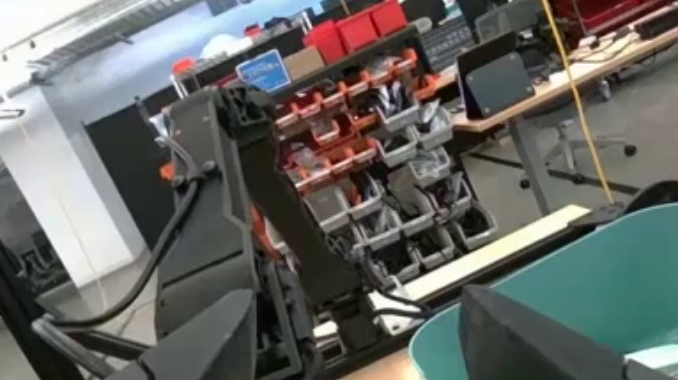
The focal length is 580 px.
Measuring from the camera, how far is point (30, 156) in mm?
4644

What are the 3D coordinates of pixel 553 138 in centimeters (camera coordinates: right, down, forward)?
(137.8, -33.0, 382.5)

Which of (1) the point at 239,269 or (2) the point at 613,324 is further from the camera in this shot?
(2) the point at 613,324

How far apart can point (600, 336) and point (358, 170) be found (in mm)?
1865

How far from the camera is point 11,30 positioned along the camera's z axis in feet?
13.38

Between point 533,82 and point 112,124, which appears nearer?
point 533,82

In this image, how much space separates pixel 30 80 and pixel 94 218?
123.7cm

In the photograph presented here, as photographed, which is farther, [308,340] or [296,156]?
[296,156]

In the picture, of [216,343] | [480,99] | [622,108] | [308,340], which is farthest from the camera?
[622,108]

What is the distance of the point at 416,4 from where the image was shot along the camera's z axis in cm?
475.0

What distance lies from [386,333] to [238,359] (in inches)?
26.59

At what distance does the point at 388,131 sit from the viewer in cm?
232.9

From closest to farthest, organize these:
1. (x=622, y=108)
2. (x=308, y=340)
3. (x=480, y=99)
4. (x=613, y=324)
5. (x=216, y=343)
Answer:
(x=216, y=343)
(x=308, y=340)
(x=613, y=324)
(x=480, y=99)
(x=622, y=108)

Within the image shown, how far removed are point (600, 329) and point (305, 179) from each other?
1.92 metres

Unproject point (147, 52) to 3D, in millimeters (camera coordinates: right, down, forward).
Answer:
(-1632, -1173, 4815)

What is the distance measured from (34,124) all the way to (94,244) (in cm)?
112.1

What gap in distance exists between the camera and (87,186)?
4731 millimetres

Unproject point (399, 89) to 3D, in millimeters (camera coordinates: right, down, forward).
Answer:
(236, -405, 2352)

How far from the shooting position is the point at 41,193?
4664 millimetres

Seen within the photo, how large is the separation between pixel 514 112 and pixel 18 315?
1998 millimetres

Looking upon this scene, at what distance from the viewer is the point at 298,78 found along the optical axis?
2.32 metres

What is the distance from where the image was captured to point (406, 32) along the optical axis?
2320mm

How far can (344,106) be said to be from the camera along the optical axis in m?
2.38
